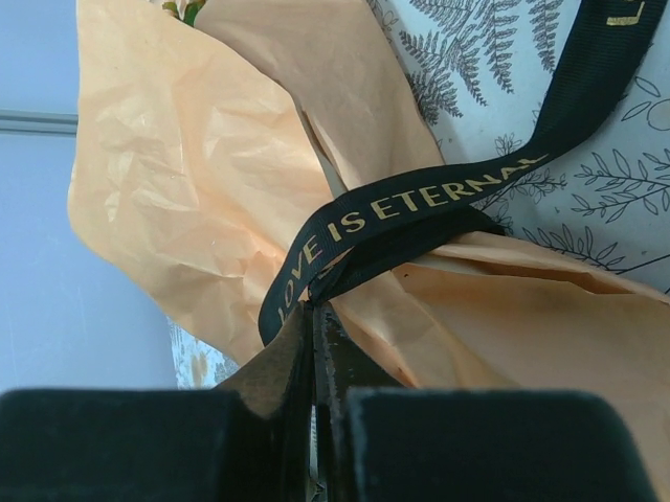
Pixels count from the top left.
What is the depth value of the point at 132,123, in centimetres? 21.1 cm
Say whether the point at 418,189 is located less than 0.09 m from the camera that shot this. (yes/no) no
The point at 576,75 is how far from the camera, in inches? 6.1 in
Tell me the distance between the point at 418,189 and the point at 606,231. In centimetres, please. 6.5 cm
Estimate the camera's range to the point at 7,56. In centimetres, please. 64.3 cm
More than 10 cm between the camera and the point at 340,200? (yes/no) yes
